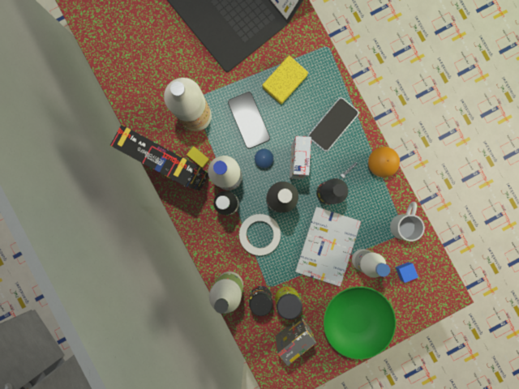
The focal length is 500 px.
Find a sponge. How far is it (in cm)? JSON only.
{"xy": [285, 79], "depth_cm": 135.4}
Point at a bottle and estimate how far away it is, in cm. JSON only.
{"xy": [225, 173], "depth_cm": 109.5}
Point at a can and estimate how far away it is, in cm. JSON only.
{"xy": [288, 303], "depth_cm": 125.1}
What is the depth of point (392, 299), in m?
1.373
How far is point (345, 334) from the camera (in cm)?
136.5
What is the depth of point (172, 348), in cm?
121.4
